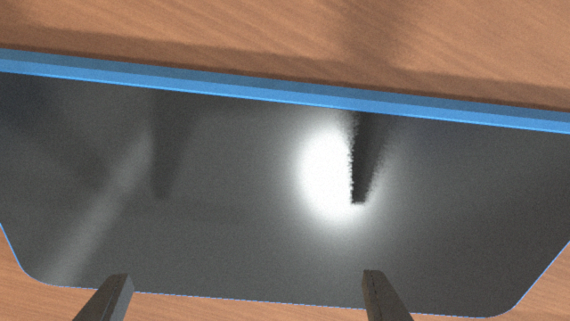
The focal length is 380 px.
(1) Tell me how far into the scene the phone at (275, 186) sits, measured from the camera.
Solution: 0.095 metres
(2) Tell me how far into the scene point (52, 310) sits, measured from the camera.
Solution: 0.144 metres
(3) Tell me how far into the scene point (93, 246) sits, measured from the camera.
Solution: 0.109 metres
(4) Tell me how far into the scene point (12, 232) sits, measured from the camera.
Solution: 0.106 metres
